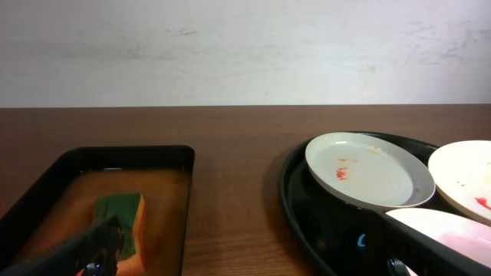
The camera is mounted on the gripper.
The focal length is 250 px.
[request] How far forward until the jaws are level with the black tray at (97,158)?
[reply] About 24.6 cm along the axis.
[request] If the hand keeps moving straight where it points, how far until the fingertips are level with the plate at (372,175)?
[reply] The plate at (372,175) is 25.7 cm ahead.
[request] How far left or right should I steer the arm to line up with the black tray at (97,158)?
[reply] My estimate is 22.0 cm to the left.
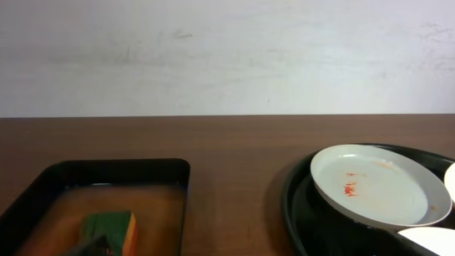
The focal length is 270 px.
[request] How far forward until the jaws are level with the plate at (385,192)?
[reply] About 25.5 cm along the axis.
[request] If the hand keeps moving straight where it points, how far until the fingertips are level with the black tray at (335,243)?
[reply] The black tray at (335,243) is 16.2 cm ahead.
[request] How far left or right should I steer the arm to line up with the plate at (385,192)?
[reply] My estimate is 20.2 cm to the right.
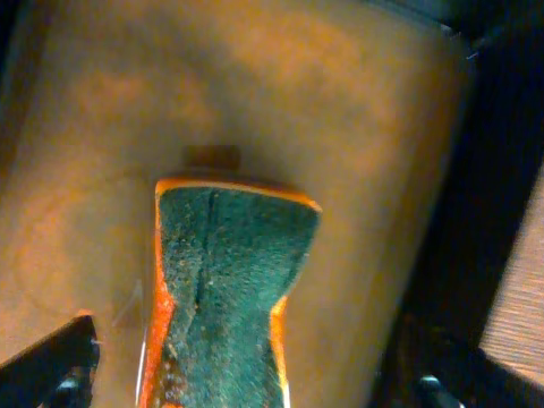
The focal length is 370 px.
[request] How far forward until the jaws are level with the sponge at (234,228)?
[reply] About 3.0 cm along the axis.
[request] How far left or right should I steer the arm to line up with the sponge at (234,228)?
[reply] My estimate is 0.5 cm to the left.
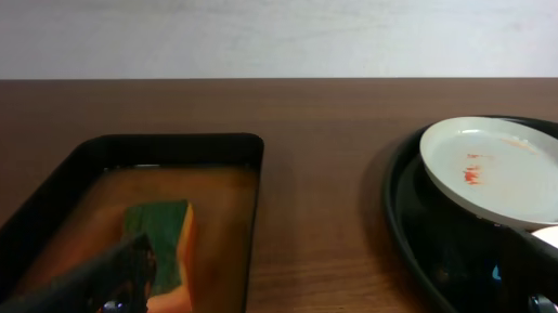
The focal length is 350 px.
[request] How far forward until the jaws are level with the plate at (513,174)?
[reply] About 26.0 cm along the axis.
[request] How far left or right should I steer the arm to line up with the plate at (513,174)?
[reply] My estimate is 20.7 cm to the right.
